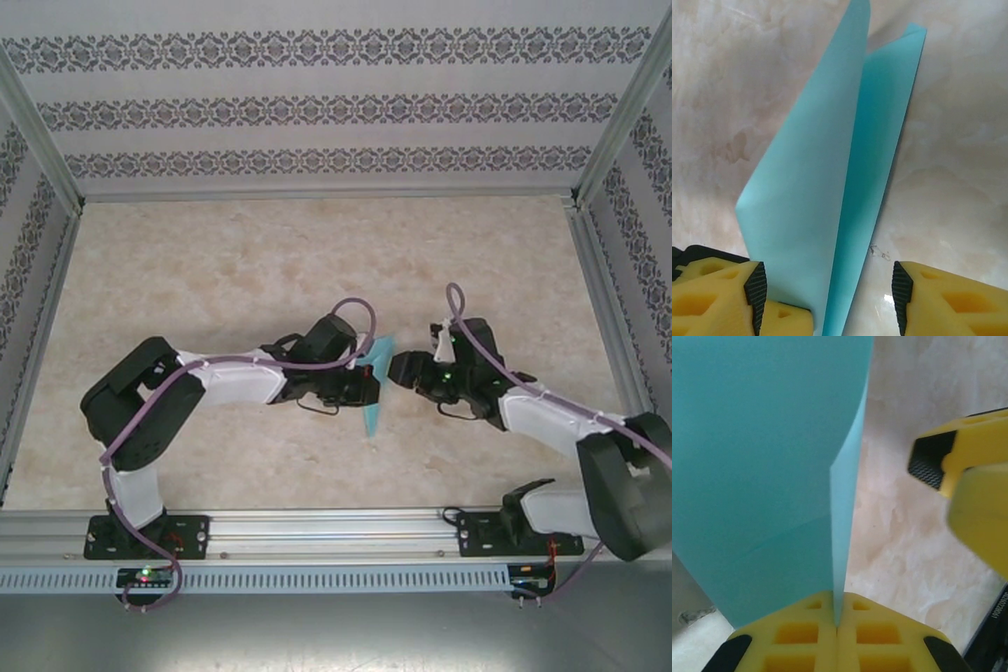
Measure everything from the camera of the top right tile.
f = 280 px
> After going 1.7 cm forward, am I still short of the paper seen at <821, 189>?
Yes.
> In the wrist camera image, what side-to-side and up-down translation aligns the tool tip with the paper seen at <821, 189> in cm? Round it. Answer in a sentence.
Getting the TCP in line with the paper seen at <821, 189> takes 0 cm to the left and 2 cm up.
